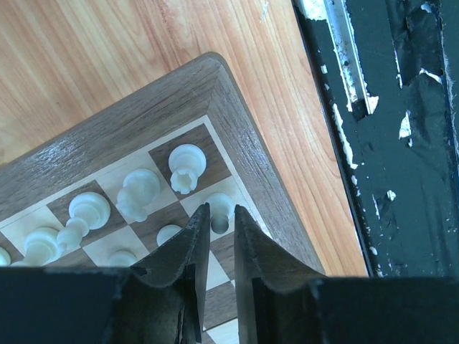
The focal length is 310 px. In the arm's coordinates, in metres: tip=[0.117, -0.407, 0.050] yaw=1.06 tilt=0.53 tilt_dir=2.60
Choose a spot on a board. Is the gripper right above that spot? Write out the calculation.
Board: pixel (13, 202)
Going straight down, the gripper lands at: (221, 199)
Offset right in the image ≈ -0.106 m
Offset up in the image ≈ -0.001 m
Image right, in the arm's axes = (cos(yaw), sin(yaw)) = (cos(1.06), sin(1.06)) = (0.489, 0.872)
Image up, in the arm's axes = (-sin(yaw), cos(yaw)) = (-0.872, 0.489)
Move = offset right × image right + offset up × image up = -0.106 × (0.489, 0.872) + (-0.001) × (-0.872, 0.489) = (-0.051, -0.093) m
Target = tip + move = (0.117, -0.407) + (-0.051, -0.093) = (0.066, -0.500) m
Distance to move = √((-0.051)² + (-0.093)²) = 0.106 m
Lined up (within 0.02 m)? 0.106 ≥ 0.02, so no
